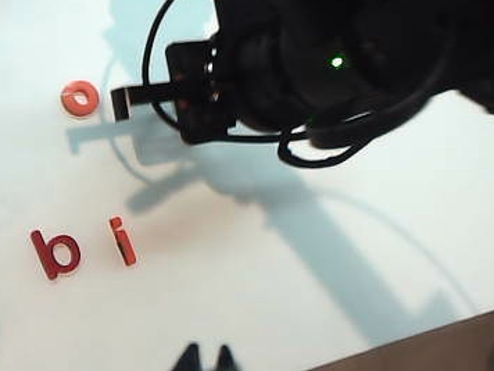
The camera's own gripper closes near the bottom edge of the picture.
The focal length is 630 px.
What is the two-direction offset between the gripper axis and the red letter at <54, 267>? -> 12.5 centimeters left, then 19.1 centimeters down
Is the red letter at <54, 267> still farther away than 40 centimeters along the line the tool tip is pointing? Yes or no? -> no
